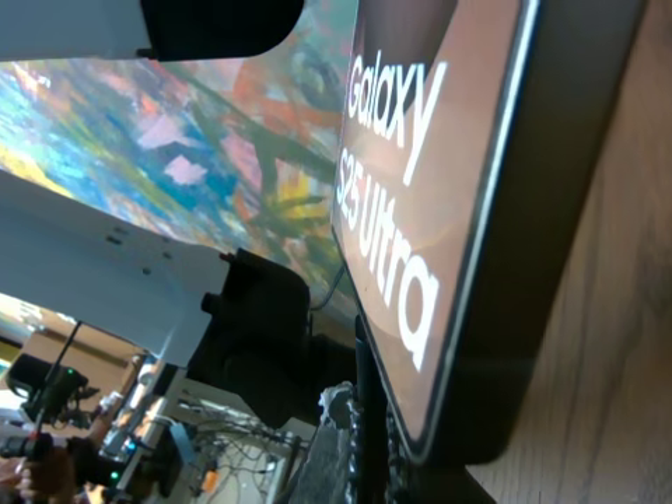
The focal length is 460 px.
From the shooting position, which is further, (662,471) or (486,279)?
(662,471)

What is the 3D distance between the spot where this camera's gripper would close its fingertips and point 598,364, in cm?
18.8

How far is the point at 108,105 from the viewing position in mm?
1123

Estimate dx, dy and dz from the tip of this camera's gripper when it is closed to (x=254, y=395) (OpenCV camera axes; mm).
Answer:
(-56, 56, 194)

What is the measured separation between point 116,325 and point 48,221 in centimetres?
6.7

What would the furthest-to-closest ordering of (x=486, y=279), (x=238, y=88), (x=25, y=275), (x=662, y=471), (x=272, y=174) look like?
1. (x=272, y=174)
2. (x=238, y=88)
3. (x=25, y=275)
4. (x=662, y=471)
5. (x=486, y=279)

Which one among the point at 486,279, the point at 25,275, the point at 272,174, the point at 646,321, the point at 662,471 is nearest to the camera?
the point at 486,279

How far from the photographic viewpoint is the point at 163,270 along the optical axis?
10.77 inches

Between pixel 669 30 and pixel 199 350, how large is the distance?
376 millimetres

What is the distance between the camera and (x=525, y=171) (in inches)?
1.34

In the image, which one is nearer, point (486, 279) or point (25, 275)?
point (486, 279)

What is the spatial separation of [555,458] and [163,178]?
1292mm

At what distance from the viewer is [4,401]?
1.089 metres

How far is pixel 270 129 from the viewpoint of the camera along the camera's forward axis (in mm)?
1010

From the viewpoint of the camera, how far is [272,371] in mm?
292

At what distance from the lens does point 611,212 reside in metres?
0.269

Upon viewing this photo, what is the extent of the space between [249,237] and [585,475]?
130.4 cm

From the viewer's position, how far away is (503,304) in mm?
37

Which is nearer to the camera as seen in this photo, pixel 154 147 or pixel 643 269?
pixel 643 269

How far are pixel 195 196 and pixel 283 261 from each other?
0.341m

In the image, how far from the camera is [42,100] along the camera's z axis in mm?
1199

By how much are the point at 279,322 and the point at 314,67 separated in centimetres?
65.6

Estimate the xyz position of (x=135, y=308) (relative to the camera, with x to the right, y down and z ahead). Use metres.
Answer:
(-0.111, 0.031, 0.258)

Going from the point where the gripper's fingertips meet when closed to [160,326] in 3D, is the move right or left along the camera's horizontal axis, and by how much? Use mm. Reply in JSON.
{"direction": "left", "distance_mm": 104}

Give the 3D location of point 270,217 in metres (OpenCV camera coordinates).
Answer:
(-0.183, -0.098, 1.312)

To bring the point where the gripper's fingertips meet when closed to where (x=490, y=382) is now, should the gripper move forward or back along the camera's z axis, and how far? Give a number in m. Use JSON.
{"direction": "back", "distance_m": 0.056}

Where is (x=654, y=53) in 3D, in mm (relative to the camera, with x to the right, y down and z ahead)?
(222, -138, 300)
